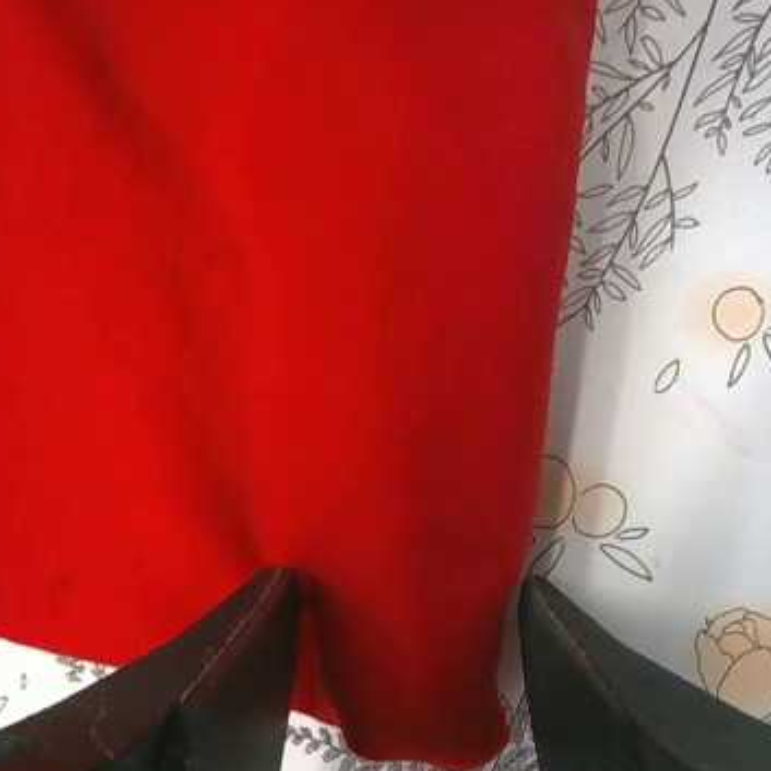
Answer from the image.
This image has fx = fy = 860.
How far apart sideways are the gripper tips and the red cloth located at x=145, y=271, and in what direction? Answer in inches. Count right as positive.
-1.9
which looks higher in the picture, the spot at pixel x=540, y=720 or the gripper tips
the gripper tips
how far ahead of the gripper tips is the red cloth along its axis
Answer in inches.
2.1
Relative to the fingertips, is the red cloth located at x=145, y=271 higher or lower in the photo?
higher
